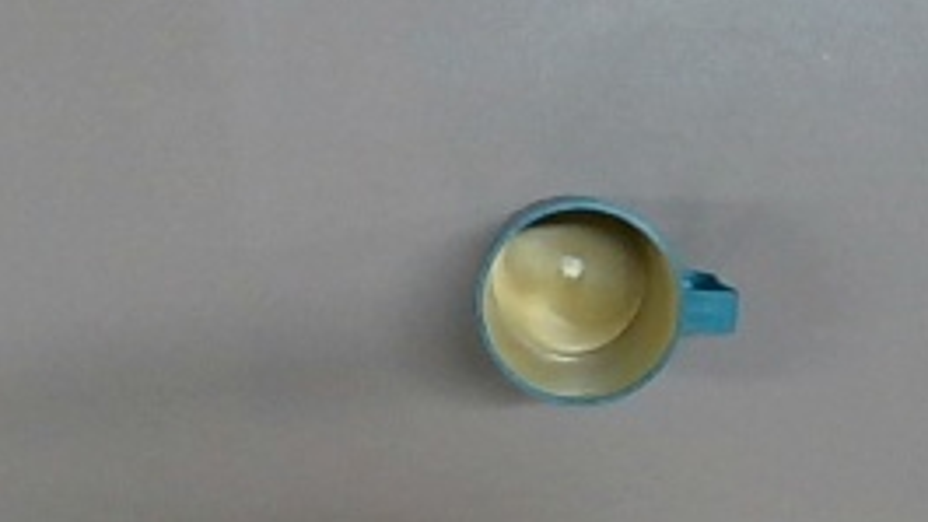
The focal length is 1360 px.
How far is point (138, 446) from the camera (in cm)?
64.9
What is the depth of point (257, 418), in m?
0.645
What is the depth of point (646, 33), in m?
0.609
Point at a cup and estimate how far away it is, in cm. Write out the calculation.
Position in the image: (590, 299)
Edges: (499, 239), (661, 367)
Apparent size = √((661 − 499)² + (367 − 239)²) = 206 px
Actual size ≈ 9.7 cm
Distance = focal length × actual size / apparent size = 1360 × 9.7 / 206 = 64.0 cm
